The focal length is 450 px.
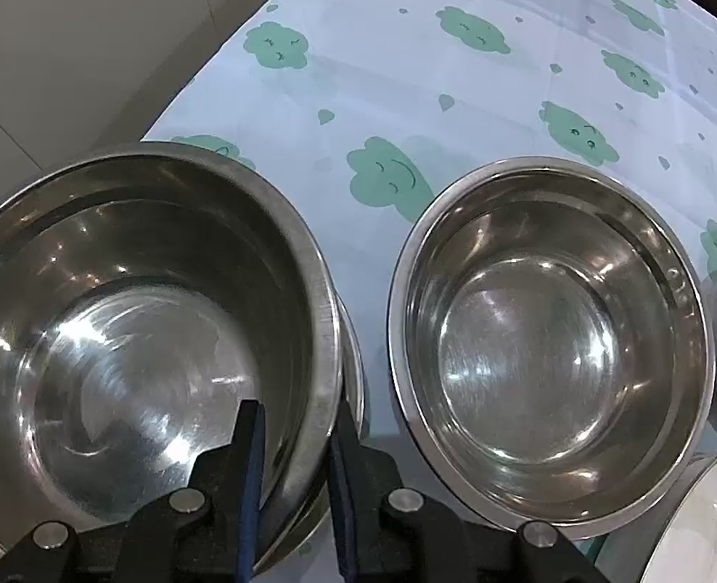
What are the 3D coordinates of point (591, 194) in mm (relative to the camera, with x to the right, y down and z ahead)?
(125, -51, 210)

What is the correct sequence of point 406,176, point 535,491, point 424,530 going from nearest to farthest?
1. point 424,530
2. point 535,491
3. point 406,176

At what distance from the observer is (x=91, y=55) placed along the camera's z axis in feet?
1.42

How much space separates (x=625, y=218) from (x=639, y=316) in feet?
0.18

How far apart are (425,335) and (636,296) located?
0.419ft

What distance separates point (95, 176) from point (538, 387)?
0.24 meters

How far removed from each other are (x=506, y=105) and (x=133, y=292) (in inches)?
10.70

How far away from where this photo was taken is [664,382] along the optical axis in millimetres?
193

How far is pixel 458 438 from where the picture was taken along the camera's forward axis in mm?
211

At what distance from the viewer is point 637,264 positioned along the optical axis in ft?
0.70

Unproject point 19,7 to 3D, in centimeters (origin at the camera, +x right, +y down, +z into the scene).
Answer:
(-34.2, -31.1, 29.7)

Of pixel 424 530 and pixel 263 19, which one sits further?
pixel 263 19

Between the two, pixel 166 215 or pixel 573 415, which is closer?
pixel 166 215

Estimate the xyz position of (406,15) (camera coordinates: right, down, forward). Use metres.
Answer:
(0.048, -0.231, 0.324)

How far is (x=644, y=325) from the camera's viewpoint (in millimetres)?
214

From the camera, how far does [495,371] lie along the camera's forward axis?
9.10 inches

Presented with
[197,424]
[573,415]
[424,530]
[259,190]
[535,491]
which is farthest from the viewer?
[573,415]

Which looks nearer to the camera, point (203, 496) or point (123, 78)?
point (203, 496)

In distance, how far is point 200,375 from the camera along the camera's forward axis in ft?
0.55

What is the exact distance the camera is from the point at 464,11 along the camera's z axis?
0.33 metres

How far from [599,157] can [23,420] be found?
382 mm

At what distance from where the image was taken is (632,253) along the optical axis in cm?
21.4

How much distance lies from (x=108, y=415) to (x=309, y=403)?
4.40 inches
